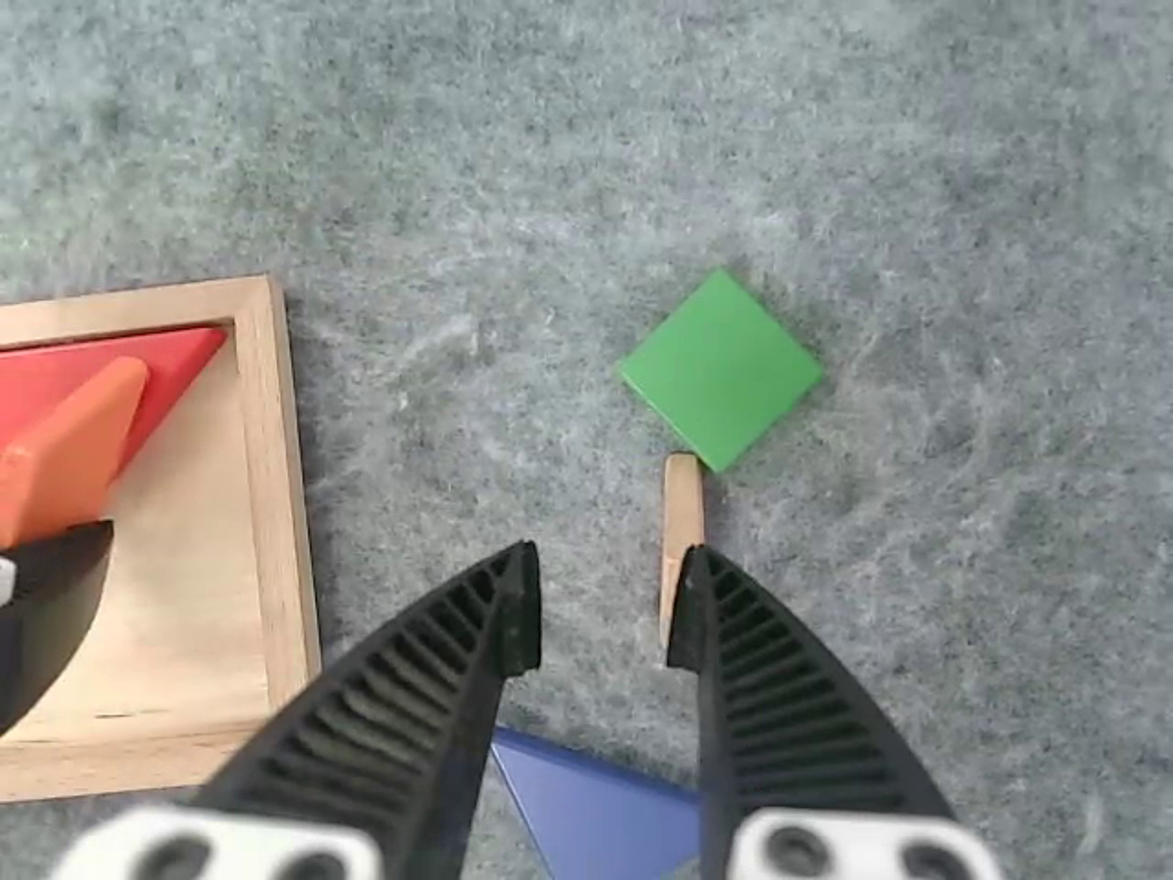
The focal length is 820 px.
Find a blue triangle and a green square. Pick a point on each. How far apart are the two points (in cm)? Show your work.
Blue triangle: at (605, 798), depth ≈ 19.5 cm
Green square: at (719, 367), depth ≈ 19.8 cm
Offset in the image plane ≈ 10.5 cm
Depth offset = 19.8 - 19.5 = 0.3 cm
Distance = √(offset in the image plane² + depth offset²) = √(10.5² + 0.3²) = 10.5 cm
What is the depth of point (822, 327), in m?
0.205
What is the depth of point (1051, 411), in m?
0.201
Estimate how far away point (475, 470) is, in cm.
20.9
